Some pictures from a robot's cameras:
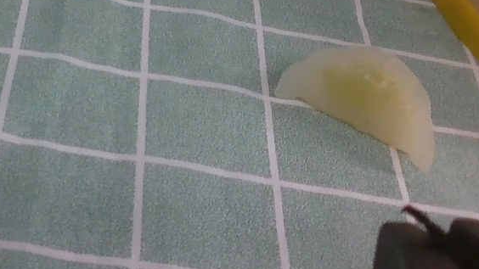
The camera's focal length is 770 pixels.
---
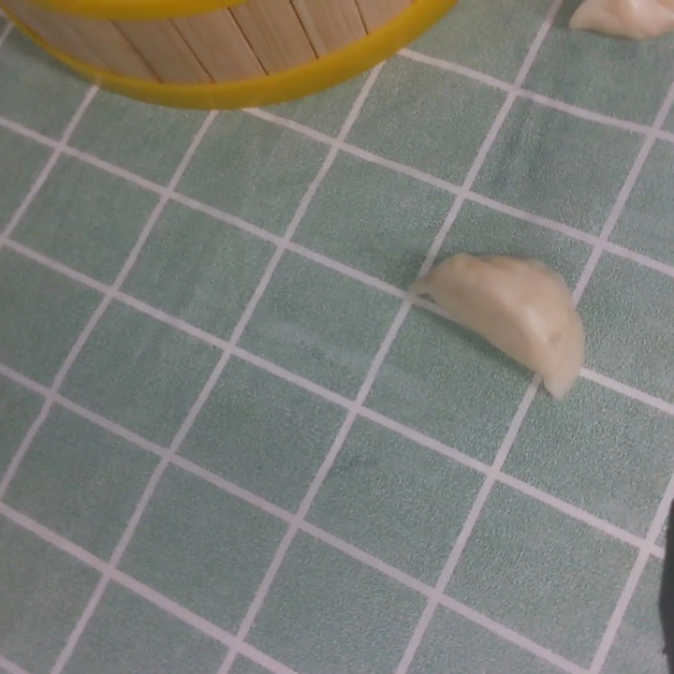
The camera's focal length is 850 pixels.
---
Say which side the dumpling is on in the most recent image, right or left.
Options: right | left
right
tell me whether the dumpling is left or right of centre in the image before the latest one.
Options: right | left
right
